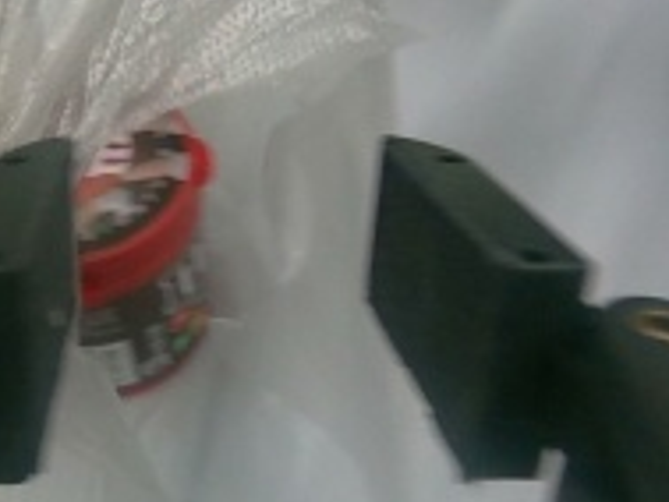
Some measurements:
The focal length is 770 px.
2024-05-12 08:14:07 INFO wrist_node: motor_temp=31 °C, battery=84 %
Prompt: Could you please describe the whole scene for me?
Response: The photo is a blurry close-up with dark gripper jaws at the left and right sides. Between them, toward the left, is a small container with a red rim and a dark printed label, with thin translucent material around it. The background is pale and whitish.

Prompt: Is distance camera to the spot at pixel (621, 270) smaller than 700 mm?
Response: yes

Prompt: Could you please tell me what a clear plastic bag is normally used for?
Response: A clear plastic bag is normally used for holding, carrying or protecting items.

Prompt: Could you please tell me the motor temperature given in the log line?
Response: The motor temperature in the log line is 31 °C.

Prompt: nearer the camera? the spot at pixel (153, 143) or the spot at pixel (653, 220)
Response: Closer: the spot at pixel (153, 143)

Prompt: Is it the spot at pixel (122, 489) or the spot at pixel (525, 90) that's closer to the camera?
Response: The spot at pixel (122, 489), it seems.

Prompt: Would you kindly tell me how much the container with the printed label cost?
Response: I'm sorry, but I can't tell its price from the photo.

